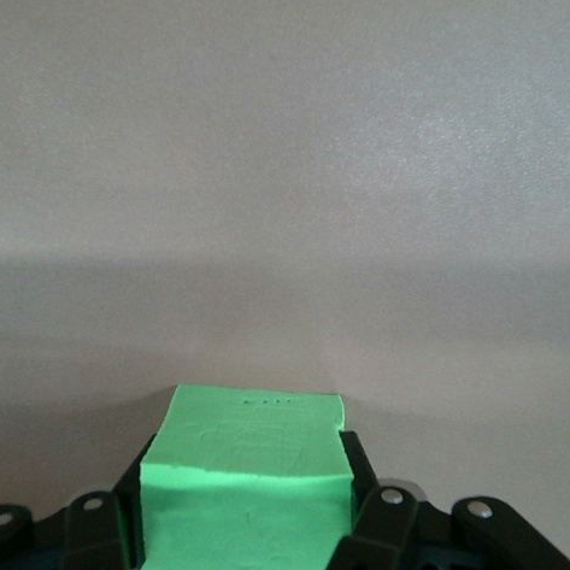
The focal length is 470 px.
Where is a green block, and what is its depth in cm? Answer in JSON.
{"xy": [246, 472], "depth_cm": 11.9}
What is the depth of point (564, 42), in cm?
16.3
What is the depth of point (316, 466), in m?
0.125
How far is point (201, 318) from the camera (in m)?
0.173
